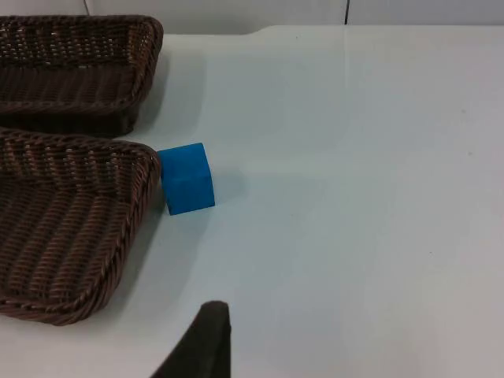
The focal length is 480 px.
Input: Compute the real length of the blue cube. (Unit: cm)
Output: ~6.8 centimetres
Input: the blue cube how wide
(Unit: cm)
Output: ~4.8 centimetres
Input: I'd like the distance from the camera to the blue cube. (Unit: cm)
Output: ~47.0 centimetres
